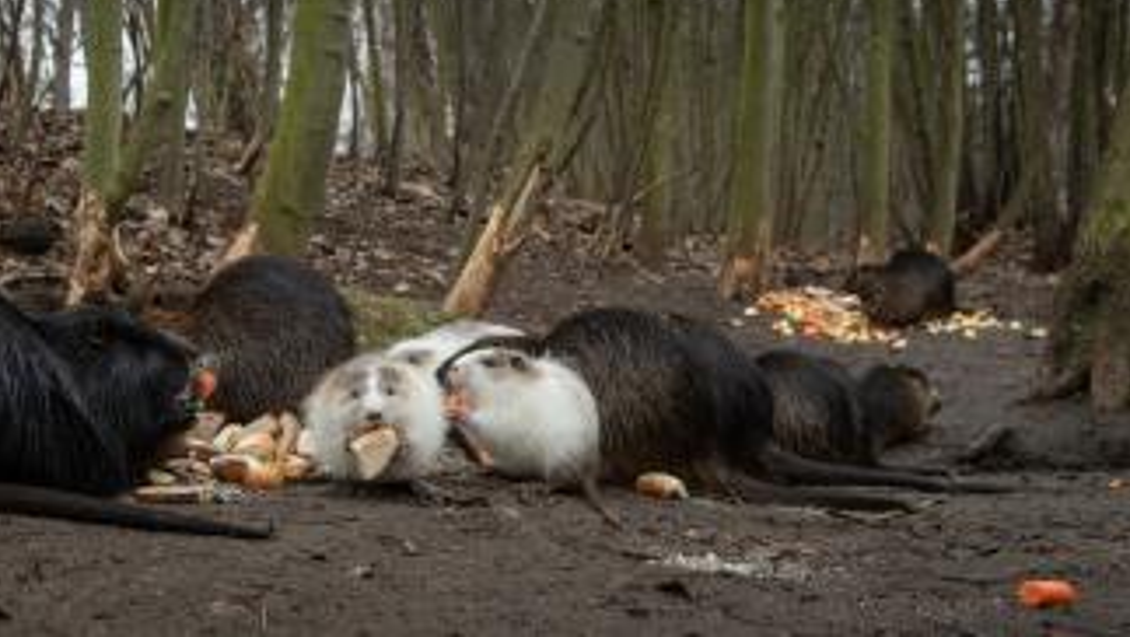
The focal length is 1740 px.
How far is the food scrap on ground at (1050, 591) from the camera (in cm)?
366.9
